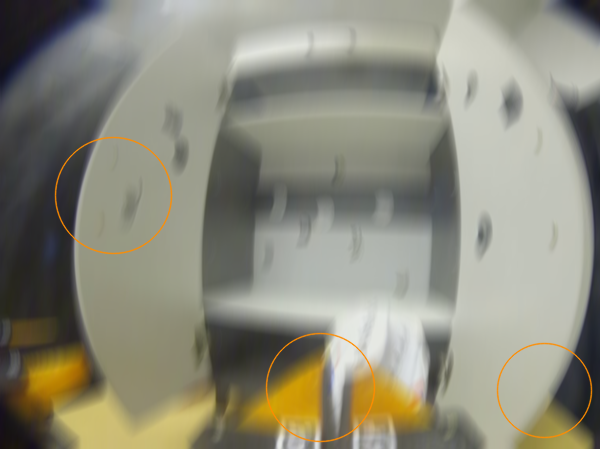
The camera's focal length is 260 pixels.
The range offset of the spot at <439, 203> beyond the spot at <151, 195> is 200 mm.
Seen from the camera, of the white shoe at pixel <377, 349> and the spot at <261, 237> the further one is the spot at <261, 237>.
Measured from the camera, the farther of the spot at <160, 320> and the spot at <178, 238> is the spot at <178, 238>.
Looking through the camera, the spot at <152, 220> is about 342 mm away.
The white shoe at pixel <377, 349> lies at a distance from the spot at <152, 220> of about 362 mm.
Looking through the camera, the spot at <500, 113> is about 199 mm away.
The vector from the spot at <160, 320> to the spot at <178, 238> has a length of 158 mm.
